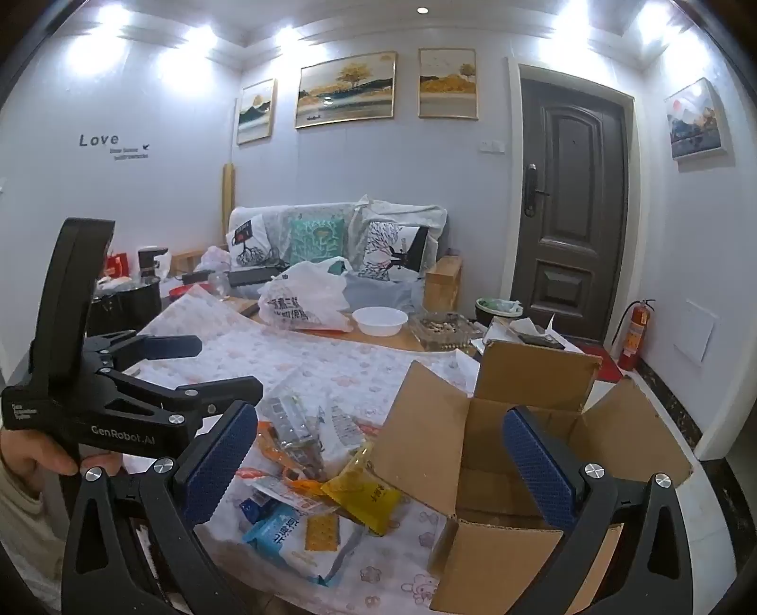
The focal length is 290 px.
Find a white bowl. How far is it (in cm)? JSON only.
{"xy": [374, 321], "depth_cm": 74.0}
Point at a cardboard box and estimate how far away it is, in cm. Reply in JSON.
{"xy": [440, 449], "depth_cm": 20.6}
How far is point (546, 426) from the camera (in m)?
0.269
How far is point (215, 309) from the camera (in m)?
0.696
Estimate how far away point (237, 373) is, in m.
0.517
